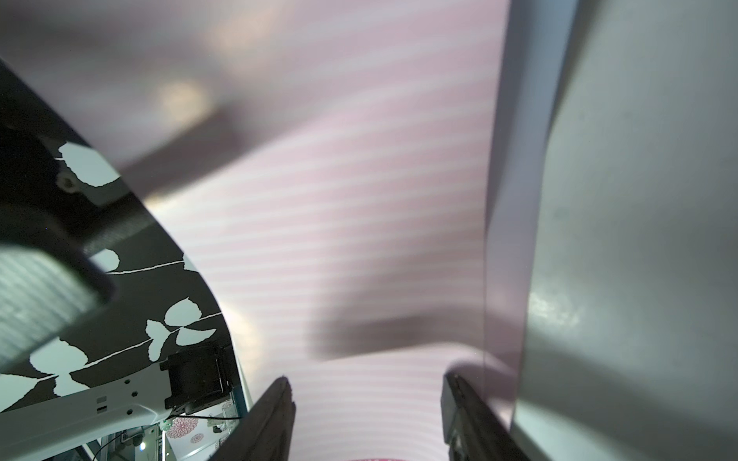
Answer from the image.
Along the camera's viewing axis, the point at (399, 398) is 9.3 cm out.
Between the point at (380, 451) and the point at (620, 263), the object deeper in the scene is the point at (380, 451).
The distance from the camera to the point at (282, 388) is 8.3 cm.
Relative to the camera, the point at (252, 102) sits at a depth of 5.5 cm.
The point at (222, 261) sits 7.9 cm from the camera.
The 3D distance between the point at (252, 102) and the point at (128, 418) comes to 47.1 cm.
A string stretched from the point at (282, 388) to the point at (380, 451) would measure 5.2 cm.
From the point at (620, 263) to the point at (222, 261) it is 9.5 cm.
